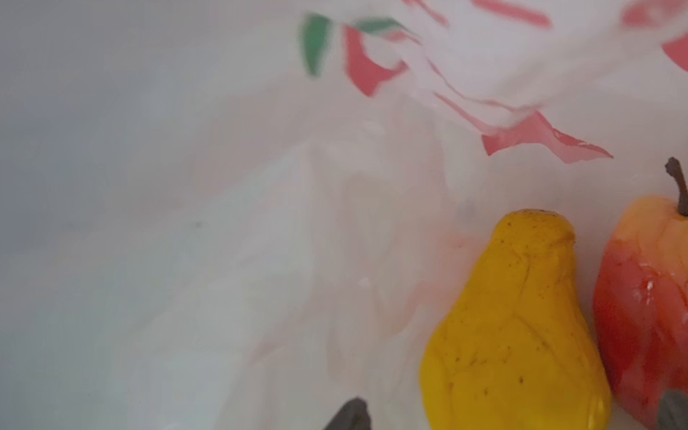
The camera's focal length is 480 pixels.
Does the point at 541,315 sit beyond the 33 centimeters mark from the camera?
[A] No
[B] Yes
[A]
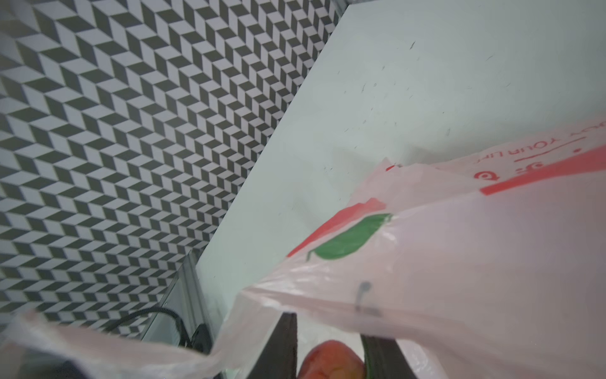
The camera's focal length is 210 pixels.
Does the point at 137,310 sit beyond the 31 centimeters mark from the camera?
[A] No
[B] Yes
[B]
